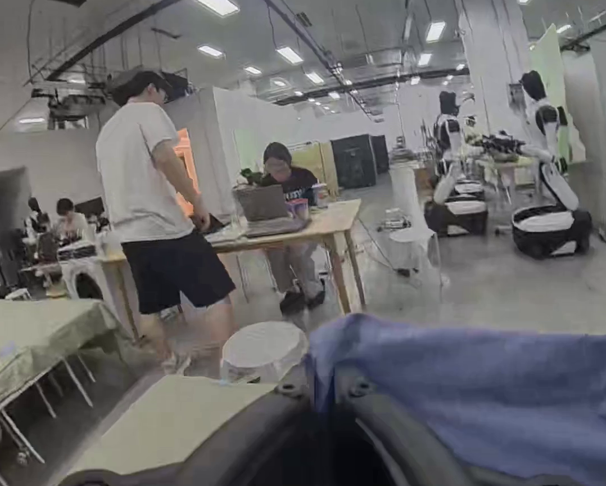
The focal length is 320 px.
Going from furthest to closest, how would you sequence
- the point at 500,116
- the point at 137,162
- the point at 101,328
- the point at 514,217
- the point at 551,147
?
the point at 500,116, the point at 514,217, the point at 551,147, the point at 101,328, the point at 137,162

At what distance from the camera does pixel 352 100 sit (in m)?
7.36

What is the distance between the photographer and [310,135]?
776.6 centimetres

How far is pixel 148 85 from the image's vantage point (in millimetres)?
1348

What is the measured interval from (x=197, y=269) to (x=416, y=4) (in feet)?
22.98

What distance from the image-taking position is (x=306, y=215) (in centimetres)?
175.6

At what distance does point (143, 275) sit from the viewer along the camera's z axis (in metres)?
1.42

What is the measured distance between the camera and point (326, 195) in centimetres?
205.4

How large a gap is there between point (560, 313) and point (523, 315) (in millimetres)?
241

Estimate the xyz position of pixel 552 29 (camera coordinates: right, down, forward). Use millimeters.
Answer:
(2438, -2105, 2025)

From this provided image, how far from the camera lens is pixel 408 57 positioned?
22.325 feet

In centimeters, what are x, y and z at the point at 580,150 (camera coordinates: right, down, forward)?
(266.6, -88.0, 222.6)

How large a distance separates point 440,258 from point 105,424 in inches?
111.37

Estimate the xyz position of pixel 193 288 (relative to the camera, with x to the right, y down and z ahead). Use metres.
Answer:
(-0.507, 0.212, 1.425)

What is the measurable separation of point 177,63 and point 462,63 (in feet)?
22.12

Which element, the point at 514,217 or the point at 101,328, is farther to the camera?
the point at 514,217

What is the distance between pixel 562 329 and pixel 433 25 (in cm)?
601.7

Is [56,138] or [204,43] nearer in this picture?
[56,138]

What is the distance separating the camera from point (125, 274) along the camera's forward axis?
2082mm

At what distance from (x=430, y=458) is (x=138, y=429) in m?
0.99

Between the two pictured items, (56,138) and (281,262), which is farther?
(56,138)

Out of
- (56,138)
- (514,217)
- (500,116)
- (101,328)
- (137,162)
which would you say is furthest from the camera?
(56,138)

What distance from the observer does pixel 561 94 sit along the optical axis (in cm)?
222.1
